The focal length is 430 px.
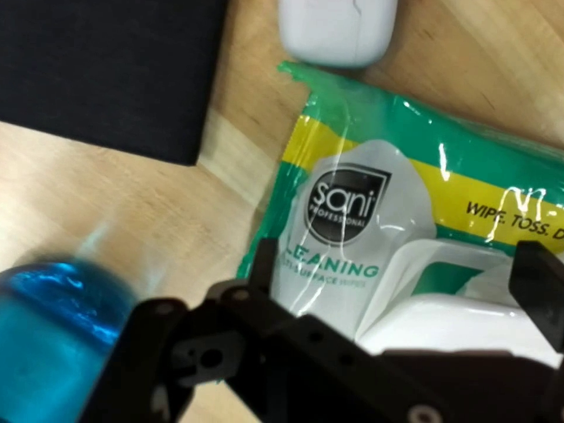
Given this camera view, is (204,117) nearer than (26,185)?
Yes

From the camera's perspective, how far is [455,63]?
195 millimetres

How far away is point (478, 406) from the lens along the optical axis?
7.9 centimetres

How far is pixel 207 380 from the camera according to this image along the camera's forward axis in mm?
116

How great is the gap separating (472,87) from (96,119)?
0.569 feet

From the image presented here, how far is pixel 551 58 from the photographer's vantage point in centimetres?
19.0

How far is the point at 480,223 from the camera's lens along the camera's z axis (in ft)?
0.555

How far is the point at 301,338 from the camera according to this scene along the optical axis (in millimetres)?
91

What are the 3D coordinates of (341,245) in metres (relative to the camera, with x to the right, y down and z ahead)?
(0.024, 0.014, 0.174)

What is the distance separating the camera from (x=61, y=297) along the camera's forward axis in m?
0.235

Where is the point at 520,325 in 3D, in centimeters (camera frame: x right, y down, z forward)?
(9.2, 4.4, 15.9)

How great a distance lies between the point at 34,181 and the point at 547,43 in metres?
0.261

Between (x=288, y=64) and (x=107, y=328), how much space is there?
171 mm

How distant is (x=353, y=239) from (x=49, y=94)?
0.479 feet

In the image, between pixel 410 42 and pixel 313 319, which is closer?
pixel 313 319

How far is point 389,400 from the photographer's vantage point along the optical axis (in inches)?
2.82

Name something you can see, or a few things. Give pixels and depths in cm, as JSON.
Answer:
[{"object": "small white case", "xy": [339, 29], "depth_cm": 16.7}, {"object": "flat black case", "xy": [83, 71], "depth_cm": 19.3}]
